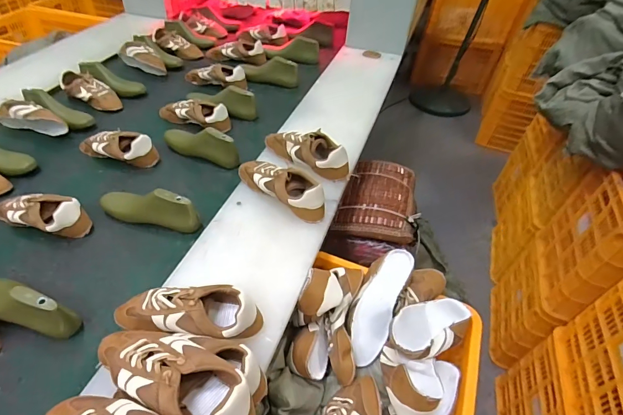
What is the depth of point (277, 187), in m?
0.767
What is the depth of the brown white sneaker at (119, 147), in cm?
99.1
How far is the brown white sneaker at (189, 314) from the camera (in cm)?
58.7
